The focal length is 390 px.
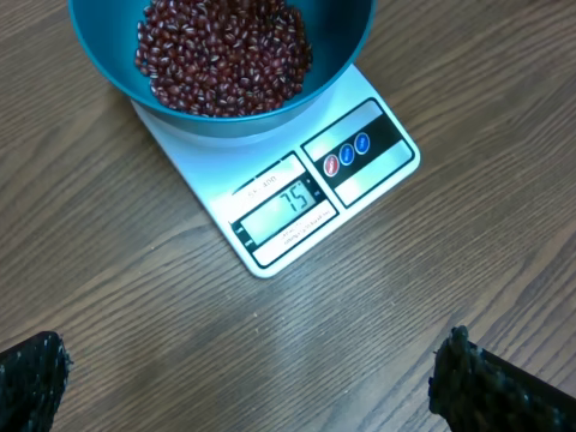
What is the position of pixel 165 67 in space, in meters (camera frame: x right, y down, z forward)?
(-0.080, -0.097, 0.249)

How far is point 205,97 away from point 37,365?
200 millimetres

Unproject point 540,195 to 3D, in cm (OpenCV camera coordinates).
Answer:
(19.3, -1.6, 31.3)

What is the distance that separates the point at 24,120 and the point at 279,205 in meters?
0.208

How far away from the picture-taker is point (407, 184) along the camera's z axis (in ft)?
0.997

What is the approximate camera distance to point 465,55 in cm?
33.3

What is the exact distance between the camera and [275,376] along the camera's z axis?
0.870 feet

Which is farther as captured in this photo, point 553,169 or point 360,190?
point 553,169

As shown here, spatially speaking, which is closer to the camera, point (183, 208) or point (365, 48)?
point (183, 208)

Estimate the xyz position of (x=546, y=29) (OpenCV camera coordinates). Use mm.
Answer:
(218, -158, 346)

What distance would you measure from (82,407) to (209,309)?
0.346 feet

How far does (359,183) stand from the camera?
283 millimetres

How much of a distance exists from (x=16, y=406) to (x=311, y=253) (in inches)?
8.81

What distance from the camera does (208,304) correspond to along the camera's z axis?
10.63 inches

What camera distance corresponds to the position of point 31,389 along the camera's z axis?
77 mm

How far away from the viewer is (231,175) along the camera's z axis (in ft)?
0.884

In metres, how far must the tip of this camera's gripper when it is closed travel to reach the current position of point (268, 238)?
0.174

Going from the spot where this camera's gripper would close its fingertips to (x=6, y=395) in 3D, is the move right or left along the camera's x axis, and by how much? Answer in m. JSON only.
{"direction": "left", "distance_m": 0.045}

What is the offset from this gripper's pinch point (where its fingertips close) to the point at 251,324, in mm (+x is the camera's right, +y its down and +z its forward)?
(-18, 42, 176)

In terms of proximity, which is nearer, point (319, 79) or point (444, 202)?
point (319, 79)

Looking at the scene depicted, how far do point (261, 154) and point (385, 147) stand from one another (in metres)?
0.091

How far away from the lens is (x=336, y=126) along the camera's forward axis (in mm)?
285

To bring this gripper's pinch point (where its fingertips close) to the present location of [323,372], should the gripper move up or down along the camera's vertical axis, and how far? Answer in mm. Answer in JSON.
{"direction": "down", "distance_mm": 73}

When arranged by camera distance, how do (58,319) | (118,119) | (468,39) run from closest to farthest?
(58,319) → (118,119) → (468,39)

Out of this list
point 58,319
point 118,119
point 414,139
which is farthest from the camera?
point 414,139

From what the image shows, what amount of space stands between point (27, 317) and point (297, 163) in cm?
21.7

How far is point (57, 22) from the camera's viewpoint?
0.996ft
